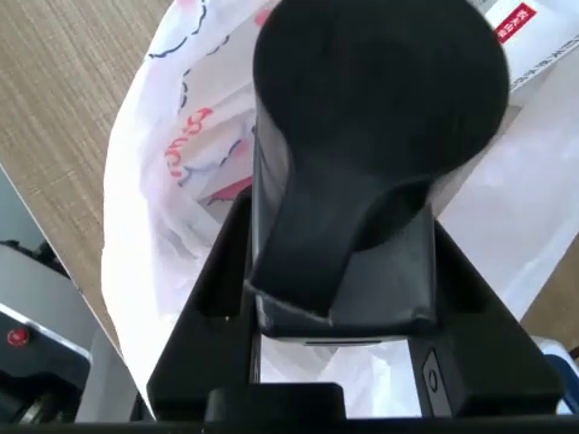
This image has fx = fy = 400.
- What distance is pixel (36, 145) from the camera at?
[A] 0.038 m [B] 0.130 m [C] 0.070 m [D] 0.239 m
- D
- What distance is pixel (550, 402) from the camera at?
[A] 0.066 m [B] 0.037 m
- A
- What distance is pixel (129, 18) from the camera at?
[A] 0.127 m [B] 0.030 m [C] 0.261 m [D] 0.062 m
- C
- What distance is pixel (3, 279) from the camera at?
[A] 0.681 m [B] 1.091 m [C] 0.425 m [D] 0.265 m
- A
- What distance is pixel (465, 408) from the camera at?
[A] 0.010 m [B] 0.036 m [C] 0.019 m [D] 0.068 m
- D
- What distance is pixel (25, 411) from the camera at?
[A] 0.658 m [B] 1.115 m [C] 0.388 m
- A
